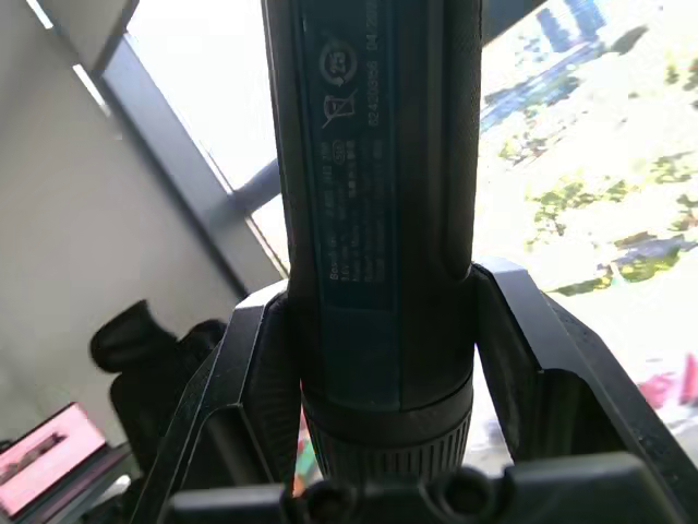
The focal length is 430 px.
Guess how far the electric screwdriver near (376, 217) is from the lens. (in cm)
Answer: It's about 6.9 centimeters away.
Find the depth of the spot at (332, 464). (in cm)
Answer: Around 9.2 centimeters.
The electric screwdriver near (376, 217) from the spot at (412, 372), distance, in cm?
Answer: Close to 3.1 centimeters.
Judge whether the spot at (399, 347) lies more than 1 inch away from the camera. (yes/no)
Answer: Yes.
